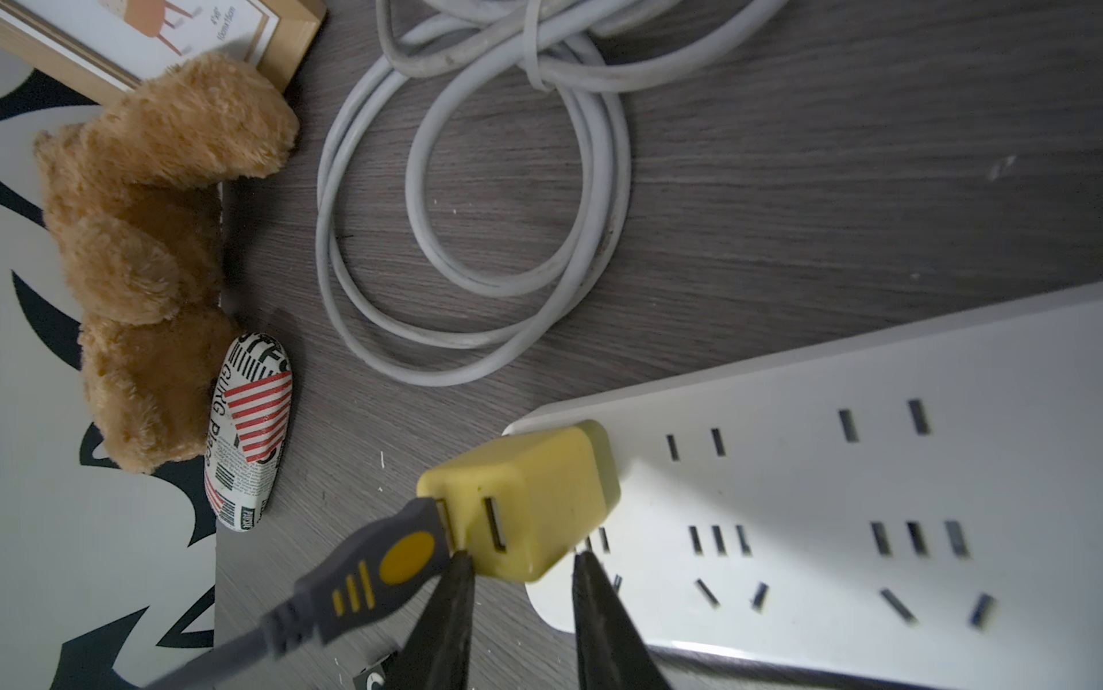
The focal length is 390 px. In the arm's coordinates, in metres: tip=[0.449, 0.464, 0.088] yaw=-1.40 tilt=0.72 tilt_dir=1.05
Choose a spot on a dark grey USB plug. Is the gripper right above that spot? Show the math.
Dark grey USB plug: pixel (369, 574)
Spot straight below the gripper: (533, 568)
Error right in the image ≈ -0.021 m
Error up in the image ≈ 0.007 m
Image right, in the arm's axes = (cos(yaw), sin(yaw)) = (cos(-1.40), sin(-1.40)) = (0.170, -0.985)
Image up, in the arm's axes = (-sin(yaw), cos(yaw)) = (0.985, 0.170)
Move = error right * image right + error up * image up = -0.021 * (0.170, -0.985) + 0.007 * (0.985, 0.170) = (0.003, 0.022) m
New position = tip + move = (0.449, 0.464) + (0.003, 0.022) = (0.452, 0.486) m
Length of the move = sqrt(0.003^2 + 0.022^2) = 0.022 m
Lined up (within 0.02 m)? 0.022 >= 0.02, so no
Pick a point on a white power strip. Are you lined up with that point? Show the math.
White power strip: pixel (836, 478)
Spot straight below the gripper: (533, 568)
Error right in the image ≈ 0.062 m
Error up in the image ≈ 0.023 m
Image right, in the arm's axes = (cos(yaw), sin(yaw)) = (cos(-1.40), sin(-1.40)) = (0.170, -0.985)
Image up, in the arm's axes = (-sin(yaw), cos(yaw)) = (0.985, 0.170)
Move = error right * image right + error up * image up = 0.062 * (0.170, -0.985) + 0.023 * (0.985, 0.170) = (0.033, -0.057) m
New position = tip + move = (0.449, 0.464) + (0.033, -0.057) = (0.482, 0.407) m
Length of the move = sqrt(0.033^2 + (-0.057)^2) = 0.066 m
Lined up (within 0.02 m)? 0.066 >= 0.02, so no
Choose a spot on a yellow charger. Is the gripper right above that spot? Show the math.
Yellow charger: pixel (524, 496)
Spot straight below the gripper: (533, 568)
Error right in the image ≈ 0.002 m
Error up in the image ≈ 0.020 m
Image right, in the arm's axes = (cos(yaw), sin(yaw)) = (cos(-1.40), sin(-1.40)) = (0.170, -0.985)
Image up, in the arm's axes = (-sin(yaw), cos(yaw)) = (0.985, 0.170)
Move = error right * image right + error up * image up = 0.002 * (0.170, -0.985) + 0.020 * (0.985, 0.170) = (0.020, 0.001) m
New position = tip + move = (0.449, 0.464) + (0.020, 0.001) = (0.469, 0.465) m
Length of the move = sqrt(0.020^2 + 0.001^2) = 0.02002 m
Lined up (within 0.02 m)? 0.02002 >= 0.02, so no
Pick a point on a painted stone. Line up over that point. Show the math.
Painted stone: pixel (250, 430)
Spot straight below the gripper: (533, 568)
Error right in the image ≈ -0.259 m
Error up in the image ≈ -0.009 m, after correcting for the viewing angle (in raw pixels, the point is above the landing spot)
Image right, in the arm's axes = (cos(yaw), sin(yaw)) = (cos(-1.40), sin(-1.40)) = (0.170, -0.985)
Image up, in the arm's axes = (-sin(yaw), cos(yaw)) = (0.985, 0.170)
Move = error right * image right + error up * image up = -0.259 * (0.170, -0.985) + (-0.009) * (0.985, 0.170) = (-0.053, 0.254) m
New position = tip + move = (0.449, 0.464) + (-0.053, 0.254) = (0.396, 0.718) m
Length of the move = sqrt((-0.053)^2 + 0.254^2) = 0.259 m
Lined up before the move (within 0.02 m)? 0.259 >= 0.02, so no
